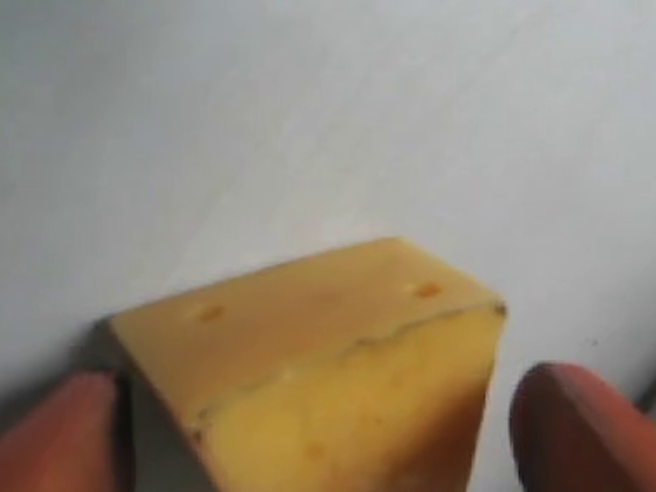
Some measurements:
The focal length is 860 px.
What's the z-distance of the cheese seen at x=310, y=480 from the camera (centimetres)? Just the number.
=> 11.0
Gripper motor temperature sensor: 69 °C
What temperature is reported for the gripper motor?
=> The reported gripper motor temperature is 69 °C.
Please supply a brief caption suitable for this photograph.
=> Yellow cheese-like block between gripper fingertips
Length of the straight line joining pixel x=303, y=235 and the cheese seen at x=310, y=480 (centimetres)? Just the number.
=> 4.4
Which one is closer up, pixel x=618, y=273 or pixel x=147, y=134?
=> pixel x=147, y=134
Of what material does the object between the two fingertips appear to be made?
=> Cheese, or an imitation of it
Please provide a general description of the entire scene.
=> A yellow, angular block resembling a piece of cheese, with small holes in its surface, rests on a plain pale grey surface. Blurred reddish gripper fingertips are visible at the lower left and lower right. The block lies between them, and the upper part of the view is largely empty.
